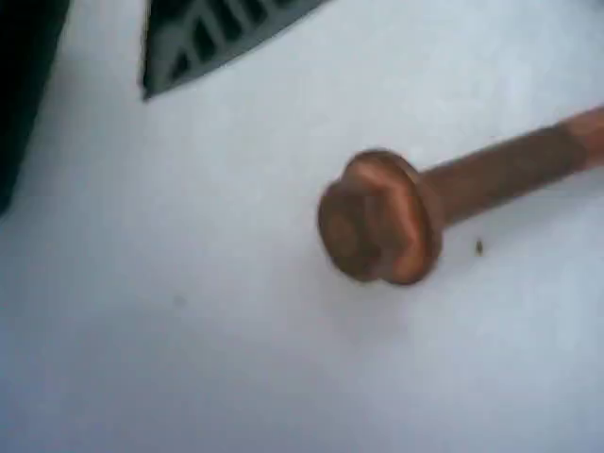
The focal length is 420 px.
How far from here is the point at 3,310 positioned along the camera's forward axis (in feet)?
0.59

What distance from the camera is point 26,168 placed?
0.16 meters

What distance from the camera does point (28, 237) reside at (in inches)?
6.63

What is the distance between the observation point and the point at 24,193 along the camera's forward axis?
0.16 metres

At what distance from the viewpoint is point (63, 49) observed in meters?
0.14

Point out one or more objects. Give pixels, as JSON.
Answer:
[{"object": "copper bolt", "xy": [383, 226]}]
